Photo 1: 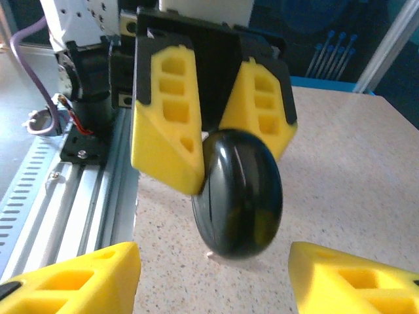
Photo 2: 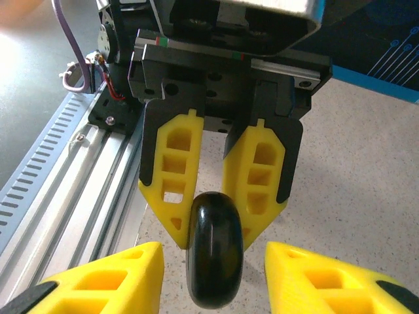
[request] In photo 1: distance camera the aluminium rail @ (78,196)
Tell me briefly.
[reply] Depth: 35.8 centimetres.
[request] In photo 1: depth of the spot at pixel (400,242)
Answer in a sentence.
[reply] The depth is 39.7 centimetres.
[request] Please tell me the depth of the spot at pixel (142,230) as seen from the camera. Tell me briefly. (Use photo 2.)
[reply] Around 32.1 centimetres.
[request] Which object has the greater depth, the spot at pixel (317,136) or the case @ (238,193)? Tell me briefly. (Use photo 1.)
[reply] The spot at pixel (317,136), by depth.
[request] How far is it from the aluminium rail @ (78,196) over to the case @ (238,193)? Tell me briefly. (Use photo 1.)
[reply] About 34.2 centimetres, straight-line.
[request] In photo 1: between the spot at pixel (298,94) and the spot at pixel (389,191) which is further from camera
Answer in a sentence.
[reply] The spot at pixel (298,94) is farther.
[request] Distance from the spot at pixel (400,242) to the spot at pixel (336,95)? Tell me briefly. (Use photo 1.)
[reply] Best guess: 46.9 centimetres.
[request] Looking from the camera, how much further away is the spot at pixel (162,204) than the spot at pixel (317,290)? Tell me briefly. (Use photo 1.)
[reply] Looks like 30.4 centimetres.
